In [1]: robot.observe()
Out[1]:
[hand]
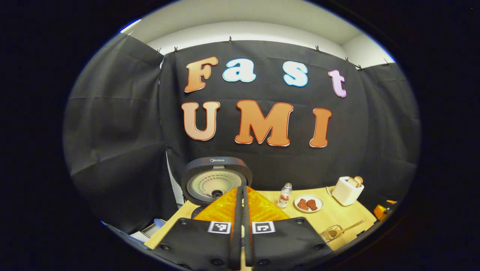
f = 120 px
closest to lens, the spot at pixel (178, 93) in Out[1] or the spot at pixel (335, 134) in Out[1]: The spot at pixel (335, 134) in Out[1]
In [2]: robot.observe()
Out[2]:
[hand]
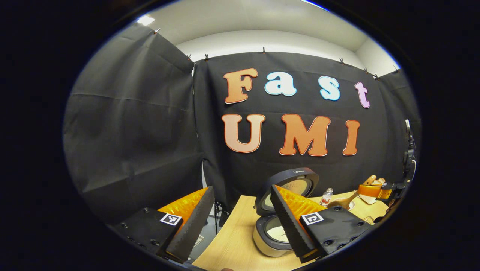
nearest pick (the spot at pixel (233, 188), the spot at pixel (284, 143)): The spot at pixel (284, 143)
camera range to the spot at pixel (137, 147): 0.424 meters
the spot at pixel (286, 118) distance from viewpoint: 0.766 meters
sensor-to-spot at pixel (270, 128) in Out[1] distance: 0.759 meters
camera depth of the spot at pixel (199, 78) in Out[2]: 0.934 meters
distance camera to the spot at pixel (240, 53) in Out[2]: 0.838 meters
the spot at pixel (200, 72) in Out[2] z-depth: 0.933 meters
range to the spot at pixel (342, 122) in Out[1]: 0.666 meters
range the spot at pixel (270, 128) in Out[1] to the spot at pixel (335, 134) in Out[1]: 0.522 meters
